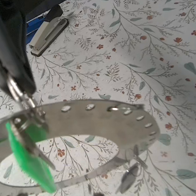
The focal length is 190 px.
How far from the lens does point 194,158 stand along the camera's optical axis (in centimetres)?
33.6

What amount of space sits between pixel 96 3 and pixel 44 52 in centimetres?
23.7

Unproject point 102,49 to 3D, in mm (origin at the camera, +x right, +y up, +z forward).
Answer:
(6, 117, 505)

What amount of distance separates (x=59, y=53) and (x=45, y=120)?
1.535 ft

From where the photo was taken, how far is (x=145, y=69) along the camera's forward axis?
17.62 inches

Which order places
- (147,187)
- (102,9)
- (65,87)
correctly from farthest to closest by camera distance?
(102,9) > (65,87) > (147,187)

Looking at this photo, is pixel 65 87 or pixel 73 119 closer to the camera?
pixel 73 119

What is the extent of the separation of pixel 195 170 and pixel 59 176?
216mm

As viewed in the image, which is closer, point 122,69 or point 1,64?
point 1,64

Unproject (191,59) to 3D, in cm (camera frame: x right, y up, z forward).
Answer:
(18.6, 7.5, 44.3)

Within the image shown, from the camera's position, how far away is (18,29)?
0.353 feet

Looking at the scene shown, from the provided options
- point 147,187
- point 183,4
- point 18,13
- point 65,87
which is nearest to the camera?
point 18,13

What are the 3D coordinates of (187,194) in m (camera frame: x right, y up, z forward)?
(0.123, -0.129, 0.310)

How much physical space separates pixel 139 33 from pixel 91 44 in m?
0.123

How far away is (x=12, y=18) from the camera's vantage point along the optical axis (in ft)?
0.357

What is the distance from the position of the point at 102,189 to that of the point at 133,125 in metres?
0.254

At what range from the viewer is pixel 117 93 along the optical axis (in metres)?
0.423

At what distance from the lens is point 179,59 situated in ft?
1.473

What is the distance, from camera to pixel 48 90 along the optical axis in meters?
0.457

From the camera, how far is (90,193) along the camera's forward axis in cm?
32.2

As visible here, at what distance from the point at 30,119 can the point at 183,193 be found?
301mm

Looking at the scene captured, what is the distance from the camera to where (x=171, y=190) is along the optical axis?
31.4 cm

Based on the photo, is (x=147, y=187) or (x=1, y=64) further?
(x=147, y=187)
